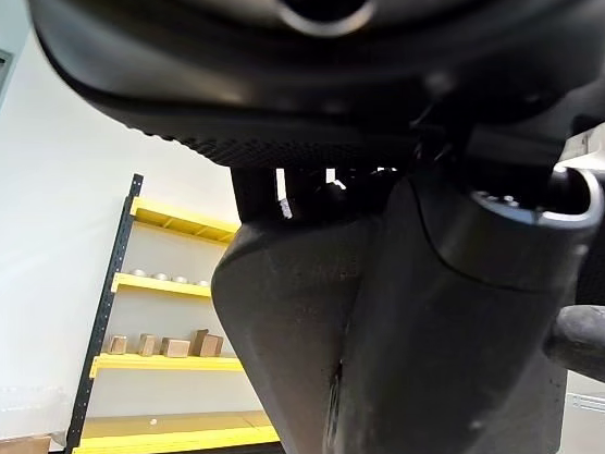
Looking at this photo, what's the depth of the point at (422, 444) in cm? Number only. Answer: 7
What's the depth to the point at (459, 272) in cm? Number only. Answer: 6
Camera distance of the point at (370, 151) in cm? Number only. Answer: 7
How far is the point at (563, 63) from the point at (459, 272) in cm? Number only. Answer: 4
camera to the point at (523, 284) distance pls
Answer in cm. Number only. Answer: 6
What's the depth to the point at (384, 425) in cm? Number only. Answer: 7
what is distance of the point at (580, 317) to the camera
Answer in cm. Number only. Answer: 9
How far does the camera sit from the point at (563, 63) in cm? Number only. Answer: 5
